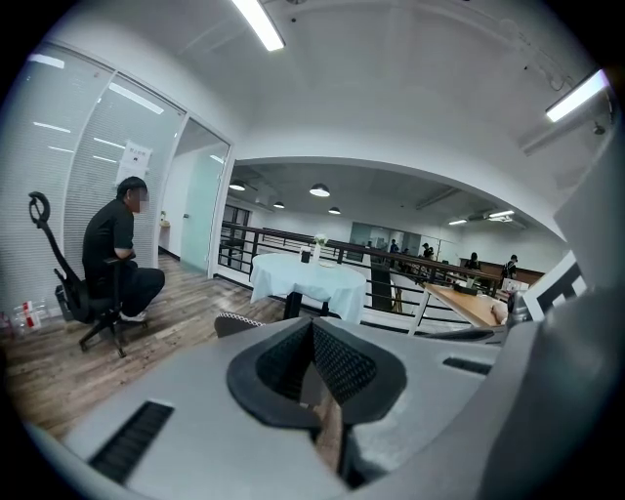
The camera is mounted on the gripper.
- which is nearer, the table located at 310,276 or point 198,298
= table located at 310,276
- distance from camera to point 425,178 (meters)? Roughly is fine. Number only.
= 1.66
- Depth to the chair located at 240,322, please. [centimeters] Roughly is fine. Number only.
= 31
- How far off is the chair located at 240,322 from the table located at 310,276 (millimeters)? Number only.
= 691
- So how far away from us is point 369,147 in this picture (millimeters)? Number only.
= 1688
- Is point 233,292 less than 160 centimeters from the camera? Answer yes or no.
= no
